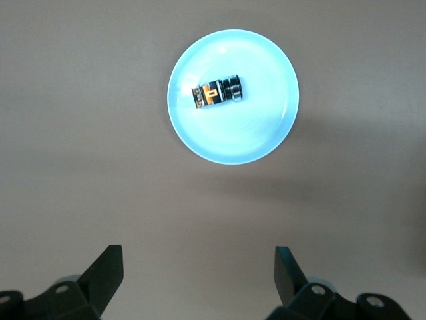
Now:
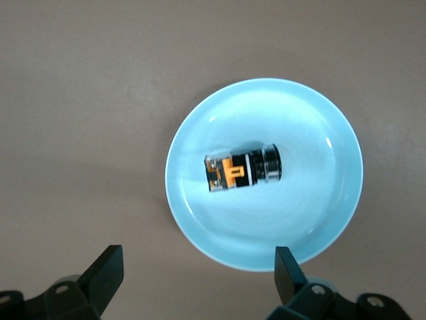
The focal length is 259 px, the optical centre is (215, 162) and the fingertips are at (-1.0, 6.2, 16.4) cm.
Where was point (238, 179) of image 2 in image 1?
[214, 97]
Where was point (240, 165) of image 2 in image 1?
[214, 88]
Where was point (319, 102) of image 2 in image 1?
[265, 43]
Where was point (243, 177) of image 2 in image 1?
[216, 96]
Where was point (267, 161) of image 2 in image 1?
[232, 85]
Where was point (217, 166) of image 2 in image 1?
[200, 90]
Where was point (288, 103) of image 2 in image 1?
[245, 46]
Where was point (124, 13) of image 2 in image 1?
out of view
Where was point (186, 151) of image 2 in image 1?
[179, 87]
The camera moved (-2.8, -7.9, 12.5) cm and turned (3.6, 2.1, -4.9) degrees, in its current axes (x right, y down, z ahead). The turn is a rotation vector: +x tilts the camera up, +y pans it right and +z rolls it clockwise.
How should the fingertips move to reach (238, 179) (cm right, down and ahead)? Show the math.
Same point in image 1: (214, 97)
Lens distortion: small
Without the rotation = (214, 97) rotated by (-3.6, -2.1, 4.9) degrees = (209, 114)
Shift in y = 114 - 179 = -65 px
Pixels from centre = 114 - 162 = -48 px
Depth = (focal length · move down - pixels from centre · move ahead) / shift = (259 · (-7.9) - (-48) · 12.5) / (-65) = (-2046.1 - (-600)) / (-65) = -1446.1 / (-65) = 22.2 cm
Right of the camera = (x - centre x) · depth / focal length = (238 - 215) · 22.2 / 259 = 2.0 cm
Down from the camera = (y - centre y) · depth / focal length = (179 - 162) · 22.2 / 259 = 1.5 cm
From the fingertips = (right, down, depth) - fingertips = (2.0, 1.5, 22.2) - (-1.0, 6.2, 16.4) = (3.0, -4.7, 5.8) cm
Is that point where the fingertips would close? no
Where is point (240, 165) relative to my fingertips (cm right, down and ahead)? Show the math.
Same point in image 1: (214, 88)
Lens distortion: small
Without the rotation = (214, 88) rotated by (-3.6, -2.1, 4.9) degrees = (210, 105)
Shift in y = 105 - 165 = -60 px
Pixels from centre = 105 - 162 = -57 px
Depth = (focal length · move down - pixels from centre · move ahead) / shift = (259 · (-7.9) - (-57) · 12.5) / (-60) = (-2046.1 - (-712.5)) / (-60) = -1333.6 / (-60) = 22.2 cm
Right of the camera = (x - centre x) · depth / focal length = (240 - 215) · 22.2 / 259 = 2.1 cm
Down from the camera = (y - centre y) · depth / focal length = (165 - 162) · 22.2 / 259 = 0.3 cm
From the fingertips = (right, down, depth) - fingertips = (2.1, 0.3, 22.2) - (-1.0, 6.2, 16.4) = (3.1, -5.9, 5.8) cm
Is that point where the fingertips would close? no
